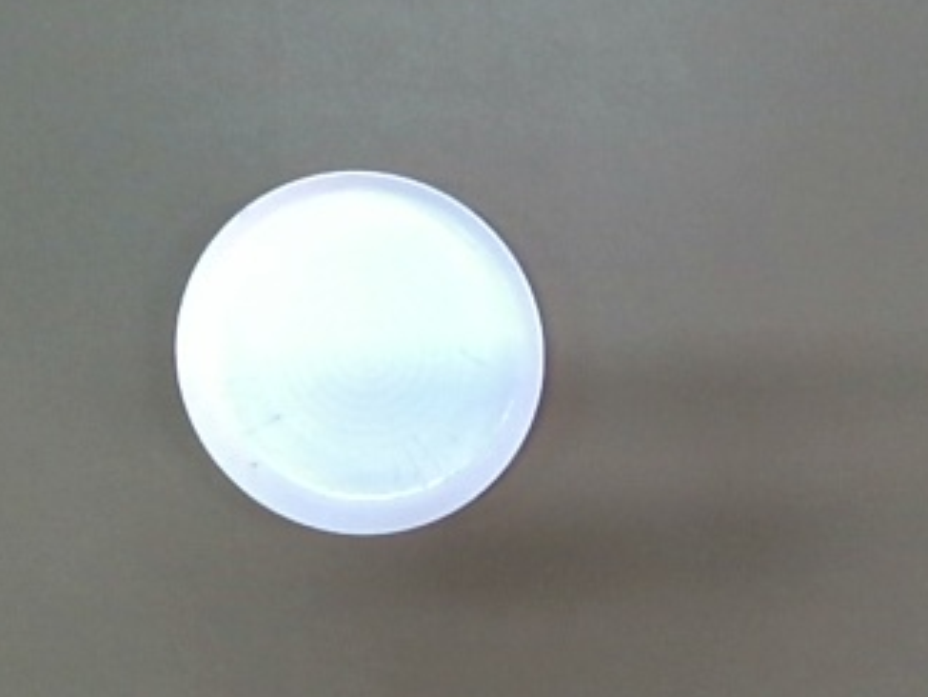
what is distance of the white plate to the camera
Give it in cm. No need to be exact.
About 56 cm.

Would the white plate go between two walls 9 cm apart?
No.

